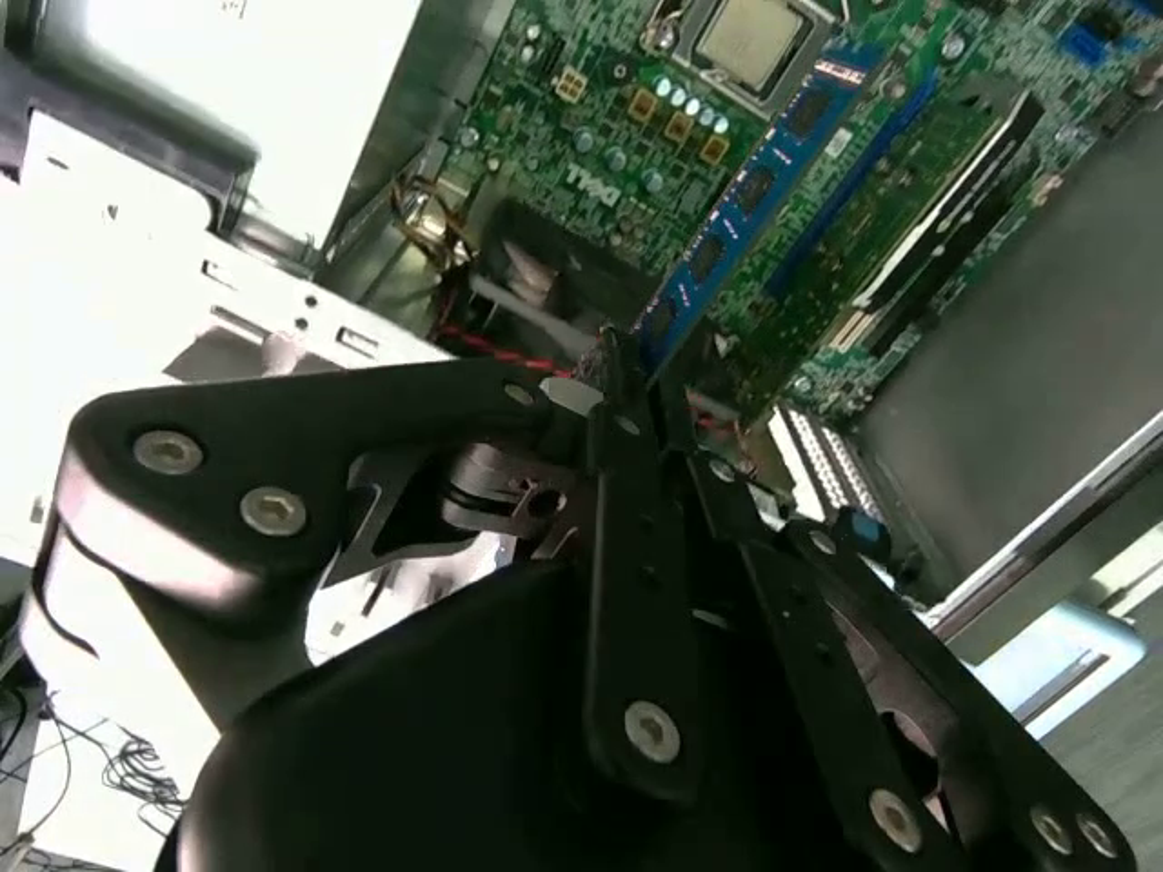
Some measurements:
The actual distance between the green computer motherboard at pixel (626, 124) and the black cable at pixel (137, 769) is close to 201.8 centimetres.
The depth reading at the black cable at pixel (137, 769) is 171.8 centimetres.
